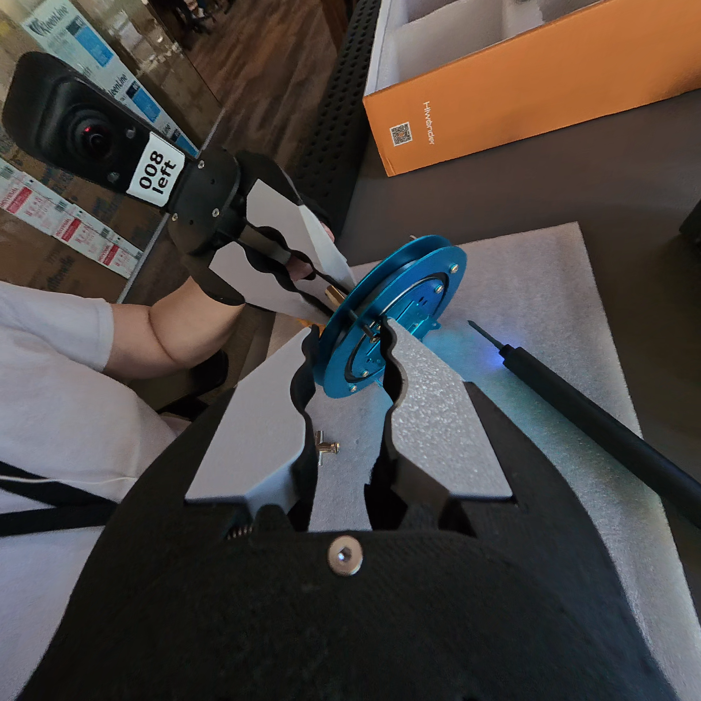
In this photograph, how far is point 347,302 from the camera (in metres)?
0.14

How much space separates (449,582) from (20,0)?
3.05m

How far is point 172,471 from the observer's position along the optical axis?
6.8 cm

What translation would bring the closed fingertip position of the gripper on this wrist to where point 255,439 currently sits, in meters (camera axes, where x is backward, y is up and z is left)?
(0.077, -0.036, 0.023)

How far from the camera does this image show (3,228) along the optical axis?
62.21 inches

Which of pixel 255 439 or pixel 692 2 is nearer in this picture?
pixel 255 439

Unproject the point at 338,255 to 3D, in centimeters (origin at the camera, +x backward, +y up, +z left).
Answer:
(-16.3, 5.3, 0.6)

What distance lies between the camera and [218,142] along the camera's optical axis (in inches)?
99.62

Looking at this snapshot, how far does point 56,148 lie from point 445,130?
0.30 meters

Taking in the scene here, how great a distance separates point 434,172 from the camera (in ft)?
1.06

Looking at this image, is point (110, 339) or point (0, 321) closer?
point (0, 321)

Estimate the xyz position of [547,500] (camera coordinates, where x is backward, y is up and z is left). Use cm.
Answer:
(-6.2, -3.2, -4.1)

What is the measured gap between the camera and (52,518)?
8.38 inches

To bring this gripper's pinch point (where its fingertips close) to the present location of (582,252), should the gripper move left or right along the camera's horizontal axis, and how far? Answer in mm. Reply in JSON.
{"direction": "right", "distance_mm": 178}

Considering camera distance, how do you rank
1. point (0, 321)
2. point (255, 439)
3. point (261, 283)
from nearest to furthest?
1. point (255, 439)
2. point (261, 283)
3. point (0, 321)

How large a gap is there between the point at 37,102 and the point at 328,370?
0.573 feet

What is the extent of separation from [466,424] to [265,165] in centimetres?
18.6

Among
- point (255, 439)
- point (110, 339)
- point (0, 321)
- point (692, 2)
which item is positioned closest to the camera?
point (255, 439)

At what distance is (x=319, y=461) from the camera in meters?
0.23

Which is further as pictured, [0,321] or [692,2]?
[0,321]

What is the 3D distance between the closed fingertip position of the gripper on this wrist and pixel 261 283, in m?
0.06

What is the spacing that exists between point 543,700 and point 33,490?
1.028 feet

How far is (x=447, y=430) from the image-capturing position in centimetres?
7.8

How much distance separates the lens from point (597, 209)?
235 millimetres

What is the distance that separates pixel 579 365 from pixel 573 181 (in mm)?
171

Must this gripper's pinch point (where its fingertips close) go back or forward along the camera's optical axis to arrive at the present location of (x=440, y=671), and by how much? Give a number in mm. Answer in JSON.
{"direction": "back", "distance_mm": 114}

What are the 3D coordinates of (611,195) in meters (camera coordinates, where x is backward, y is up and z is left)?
(-0.235, 0.124, -0.209)
